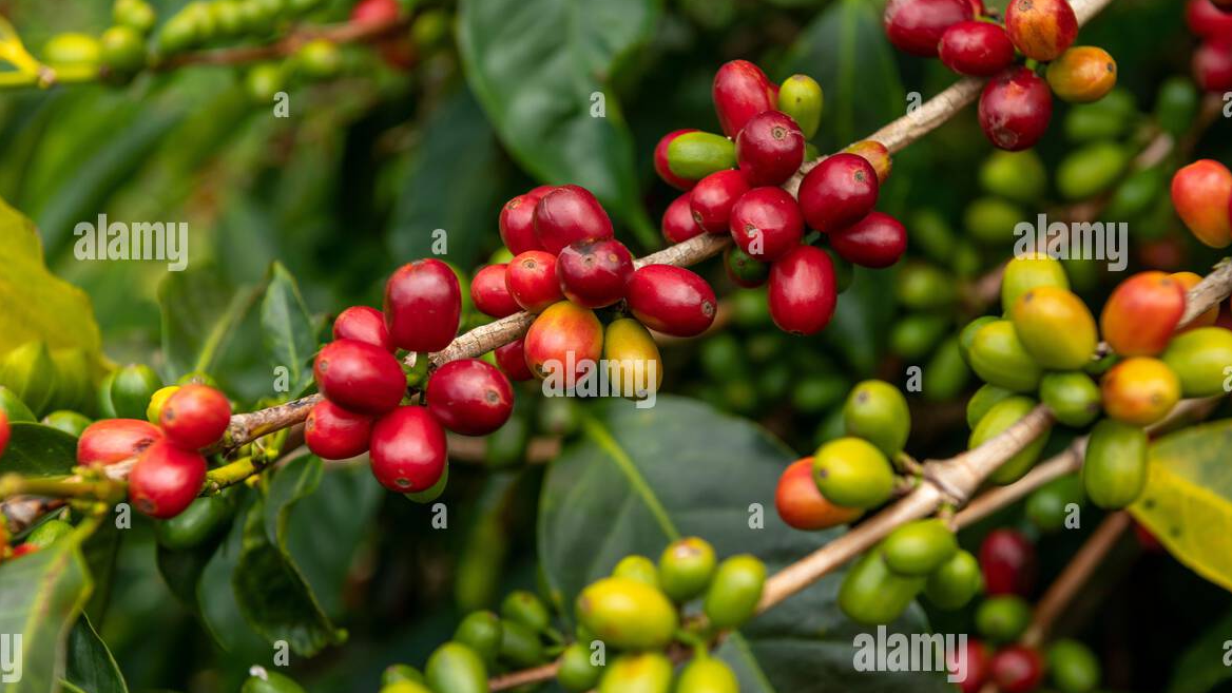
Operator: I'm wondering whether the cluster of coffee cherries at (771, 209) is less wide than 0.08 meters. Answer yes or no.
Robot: yes
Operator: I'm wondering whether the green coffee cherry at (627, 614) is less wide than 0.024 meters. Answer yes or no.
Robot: yes
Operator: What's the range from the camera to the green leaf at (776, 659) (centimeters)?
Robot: 31.3 centimeters
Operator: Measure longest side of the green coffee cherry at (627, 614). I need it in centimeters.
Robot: 1.5 centimeters
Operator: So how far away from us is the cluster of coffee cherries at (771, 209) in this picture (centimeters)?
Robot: 26.2 centimeters
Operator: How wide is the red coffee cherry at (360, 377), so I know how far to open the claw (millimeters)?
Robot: 10 millimeters
